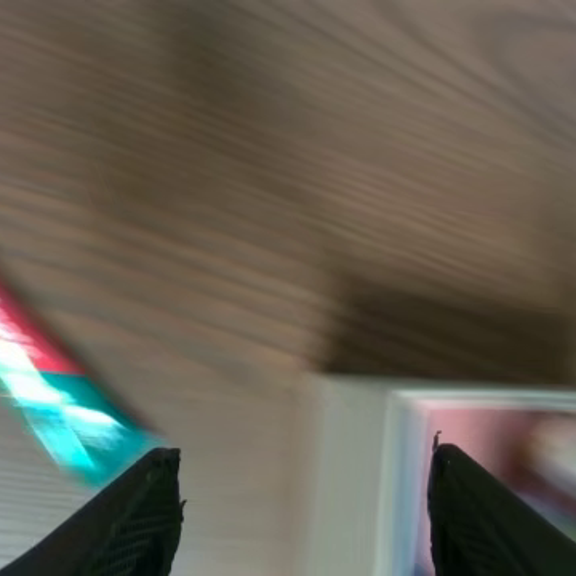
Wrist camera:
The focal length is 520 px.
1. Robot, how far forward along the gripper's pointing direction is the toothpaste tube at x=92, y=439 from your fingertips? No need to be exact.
10 cm.
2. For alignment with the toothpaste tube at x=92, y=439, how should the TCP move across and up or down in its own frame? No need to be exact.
Left by 9 cm / down by 9 cm.
